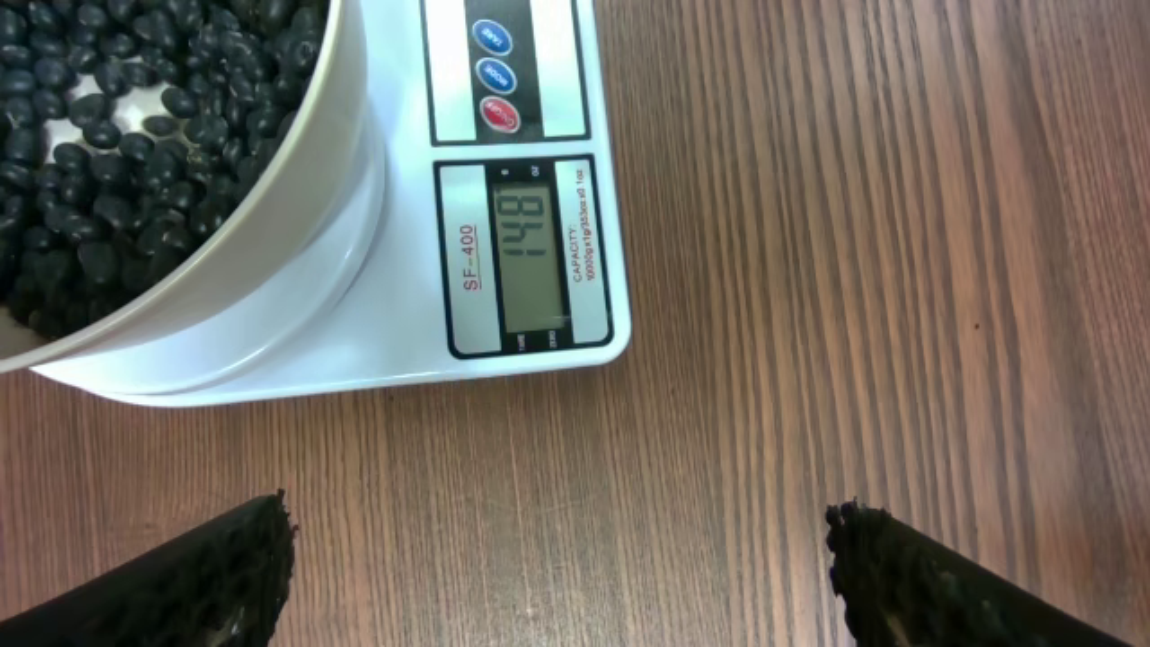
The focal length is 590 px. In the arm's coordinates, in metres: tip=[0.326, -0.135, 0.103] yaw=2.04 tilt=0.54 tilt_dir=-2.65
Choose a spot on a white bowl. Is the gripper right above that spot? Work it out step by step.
White bowl: pixel (277, 218)
Going straight down, the gripper lands at: (578, 443)
Gap right in the picture ≈ -0.063 m
Gap up in the picture ≈ 0.058 m
Picture right, in the arm's axes = (cos(yaw), sin(yaw)) = (cos(2.04), sin(2.04)) = (-0.452, 0.892)
Picture up, in the arm's axes = (-sin(yaw), cos(yaw)) = (-0.892, -0.452)
Move = gap right · picture right + gap up · picture up = -0.063 · (-0.452, 0.892) + 0.058 · (-0.892, -0.452) = (-0.023, -0.082) m
Target = tip + move = (0.326, -0.135) + (-0.023, -0.082) = (0.303, -0.217) m
Distance to move = √((-0.023)² + (-0.082)²) = 0.085 m
Lined up (within 0.02 m)? 0.085 ≥ 0.02, so no
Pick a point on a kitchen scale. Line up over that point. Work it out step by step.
Kitchen scale: pixel (457, 277)
Going straight down, the gripper lands at: (578, 443)
Gap right in the picture ≈ -0.040 m
Gap up in the picture ≈ 0.057 m
Picture right, in the arm's axes = (cos(yaw), sin(yaw)) = (cos(2.04), sin(2.04)) = (-0.452, 0.892)
Picture up, in the arm's axes = (-sin(yaw), cos(yaw)) = (-0.892, -0.452)
Move = gap right · picture right + gap up · picture up = -0.040 · (-0.452, 0.892) + 0.057 · (-0.892, -0.452) = (-0.033, -0.061) m
Target = tip + move = (0.326, -0.135) + (-0.033, -0.061) = (0.293, -0.196) m
Distance to move = √((-0.033)² + (-0.061)²) = 0.069 m
Lined up before the move (within 0.02 m)? 0.069 ≥ 0.02, so no
